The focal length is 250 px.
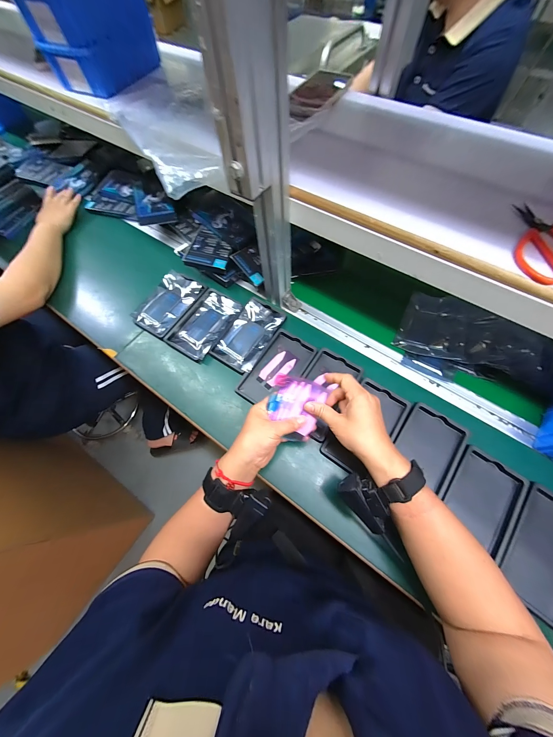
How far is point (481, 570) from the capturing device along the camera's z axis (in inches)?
10.49

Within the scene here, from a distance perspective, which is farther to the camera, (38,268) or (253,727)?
(38,268)

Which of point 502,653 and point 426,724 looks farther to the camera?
point 502,653

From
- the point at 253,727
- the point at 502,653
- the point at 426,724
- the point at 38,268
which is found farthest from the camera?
the point at 38,268

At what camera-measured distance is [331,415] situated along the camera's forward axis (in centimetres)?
34.3

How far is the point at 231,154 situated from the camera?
275mm

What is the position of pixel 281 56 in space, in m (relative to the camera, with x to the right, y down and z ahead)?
(0.004, -0.298, 0.239)

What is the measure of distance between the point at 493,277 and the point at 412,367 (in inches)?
8.67

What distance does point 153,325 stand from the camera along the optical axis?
0.53 meters

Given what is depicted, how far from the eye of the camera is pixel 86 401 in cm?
79.5

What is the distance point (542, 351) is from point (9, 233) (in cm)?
126.6

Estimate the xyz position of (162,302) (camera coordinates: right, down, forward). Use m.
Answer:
(-0.253, -0.146, 0.555)

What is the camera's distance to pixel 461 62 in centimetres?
58.4

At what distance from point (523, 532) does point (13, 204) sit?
127.4 cm

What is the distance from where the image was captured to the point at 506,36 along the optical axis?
534mm

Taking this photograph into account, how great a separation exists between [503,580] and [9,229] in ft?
3.90

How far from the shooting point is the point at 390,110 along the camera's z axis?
0.44 meters

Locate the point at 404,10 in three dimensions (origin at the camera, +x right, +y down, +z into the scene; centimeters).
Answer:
(18.9, -52.8, 36.8)

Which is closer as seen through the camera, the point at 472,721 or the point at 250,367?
the point at 472,721

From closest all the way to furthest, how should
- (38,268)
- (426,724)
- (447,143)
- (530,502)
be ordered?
(426,724)
(530,502)
(447,143)
(38,268)

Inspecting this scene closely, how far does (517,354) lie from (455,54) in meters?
0.76

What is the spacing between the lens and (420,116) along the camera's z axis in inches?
16.76

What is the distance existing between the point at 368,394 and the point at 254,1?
379mm
